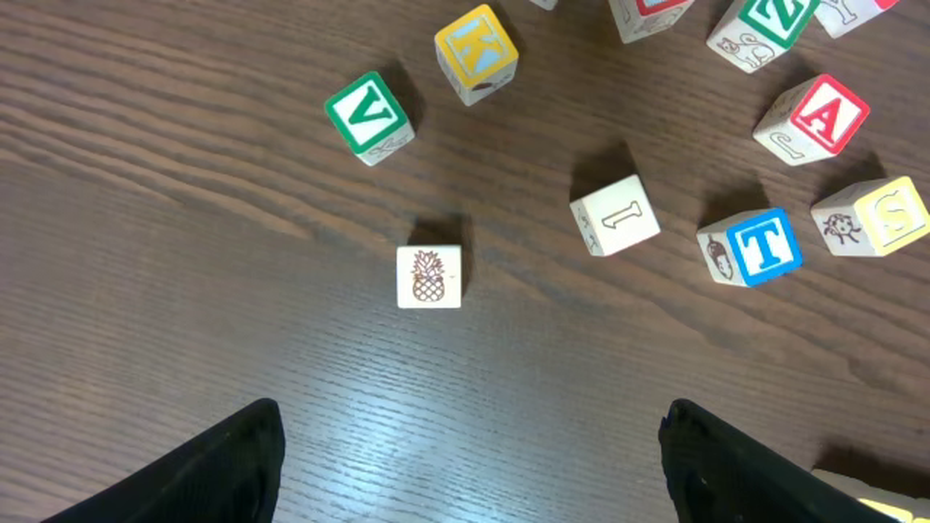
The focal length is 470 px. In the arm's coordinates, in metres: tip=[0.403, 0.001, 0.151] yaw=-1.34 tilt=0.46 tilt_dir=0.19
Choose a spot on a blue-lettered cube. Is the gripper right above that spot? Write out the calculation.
Blue-lettered cube: pixel (750, 249)
Where the gripper would land: (459, 324)
Error right in the picture ≈ 0.137 m
Error up in the picture ≈ 0.042 m
Picture right, in the arm's axes = (cos(yaw), sin(yaw)) = (cos(-1.34), sin(-1.34)) = (0.229, -0.973)
Picture up, in the arm's axes = (-sin(yaw), cos(yaw)) = (0.973, 0.229)
Move = error right * picture right + error up * picture up = 0.137 * (0.229, -0.973) + 0.042 * (0.973, 0.229) = (0.072, -0.124) m
New position = tip + move = (0.403, 0.001) + (0.072, -0.124) = (0.475, -0.123) m
Distance to move = sqrt(0.072^2 + (-0.124)^2) = 0.143 m
Lined up (within 0.02 m)? 0.143 >= 0.02, so no
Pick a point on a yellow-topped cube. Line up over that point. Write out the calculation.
Yellow-topped cube: pixel (475, 51)
Where the gripper would land: (459, 324)
Error right in the picture ≈ 0.005 m
Error up in the picture ≈ 0.131 m
Picture right, in the arm's axes = (cos(yaw), sin(yaw)) = (cos(-1.34), sin(-1.34)) = (0.229, -0.973)
Picture up, in the arm's axes = (-sin(yaw), cos(yaw)) = (0.973, 0.229)
Move = error right * picture right + error up * picture up = 0.005 * (0.229, -0.973) + 0.131 * (0.973, 0.229) = (0.129, 0.025) m
New position = tip + move = (0.403, 0.001) + (0.129, 0.025) = (0.532, 0.026) m
Distance to move = sqrt(0.129^2 + 0.025^2) = 0.131 m
Lined up before the move (within 0.02 m)? 0.131 >= 0.02, so no
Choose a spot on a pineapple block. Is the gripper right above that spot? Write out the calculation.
Pineapple block: pixel (427, 262)
Where the gripper would land: (459, 324)
Error right in the picture ≈ -0.016 m
Error up in the picture ≈ 0.033 m
Picture right, in the arm's axes = (cos(yaw), sin(yaw)) = (cos(-1.34), sin(-1.34)) = (0.229, -0.973)
Picture up, in the arm's axes = (-sin(yaw), cos(yaw)) = (0.973, 0.229)
Move = error right * picture right + error up * picture up = -0.016 * (0.229, -0.973) + 0.033 * (0.973, 0.229) = (0.028, 0.023) m
New position = tip + move = (0.403, 0.001) + (0.028, 0.023) = (0.431, 0.024) m
Distance to move = sqrt(0.028^2 + 0.023^2) = 0.036 m
Lined up (within 0.02 m)? 0.036 >= 0.02, so no
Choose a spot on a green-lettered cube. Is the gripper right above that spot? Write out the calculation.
Green-lettered cube: pixel (369, 118)
Where the gripper would land: (459, 324)
Error right in the picture ≈ -0.043 m
Error up in the picture ≈ 0.100 m
Picture right, in the arm's axes = (cos(yaw), sin(yaw)) = (cos(-1.34), sin(-1.34)) = (0.229, -0.973)
Picture up, in the arm's axes = (-sin(yaw), cos(yaw)) = (0.973, 0.229)
Move = error right * picture right + error up * picture up = -0.043 * (0.229, -0.973) + 0.100 * (0.973, 0.229) = (0.087, 0.065) m
New position = tip + move = (0.403, 0.001) + (0.087, 0.065) = (0.490, 0.066) m
Distance to move = sqrt(0.087^2 + 0.065^2) = 0.109 m
Lined up (within 0.02 m)? 0.109 >= 0.02, so no
